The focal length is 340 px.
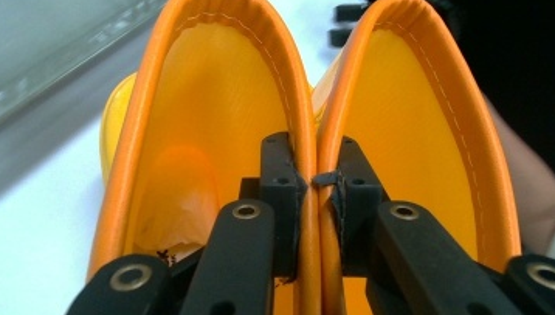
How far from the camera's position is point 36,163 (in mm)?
286

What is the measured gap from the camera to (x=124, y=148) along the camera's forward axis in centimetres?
8.8

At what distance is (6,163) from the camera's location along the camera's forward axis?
277 mm

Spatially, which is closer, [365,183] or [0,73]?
[365,183]

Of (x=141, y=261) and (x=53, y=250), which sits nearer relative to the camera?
(x=141, y=261)

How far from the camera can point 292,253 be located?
85mm

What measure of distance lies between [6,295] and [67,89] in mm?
177

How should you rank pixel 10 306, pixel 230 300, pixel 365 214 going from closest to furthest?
pixel 230 300 < pixel 365 214 < pixel 10 306

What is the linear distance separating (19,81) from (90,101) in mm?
55

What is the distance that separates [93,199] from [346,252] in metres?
0.276

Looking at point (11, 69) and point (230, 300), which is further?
point (11, 69)

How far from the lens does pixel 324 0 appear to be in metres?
0.506

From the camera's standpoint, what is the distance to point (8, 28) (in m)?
0.306

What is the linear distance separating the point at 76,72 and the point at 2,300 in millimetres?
199

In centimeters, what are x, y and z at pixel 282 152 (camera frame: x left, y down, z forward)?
(-0.2, -0.1, 10.5)

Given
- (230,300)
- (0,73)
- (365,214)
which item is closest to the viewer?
(230,300)

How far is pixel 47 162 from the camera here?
0.951 ft

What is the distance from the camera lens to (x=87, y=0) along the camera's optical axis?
1.132ft

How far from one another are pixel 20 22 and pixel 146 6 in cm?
11.4

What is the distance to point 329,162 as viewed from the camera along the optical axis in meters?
0.098

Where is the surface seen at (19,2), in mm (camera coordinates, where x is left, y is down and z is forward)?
(237, -142, 317)

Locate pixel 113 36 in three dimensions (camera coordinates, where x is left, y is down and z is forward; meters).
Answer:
(0.164, -0.121, 0.343)
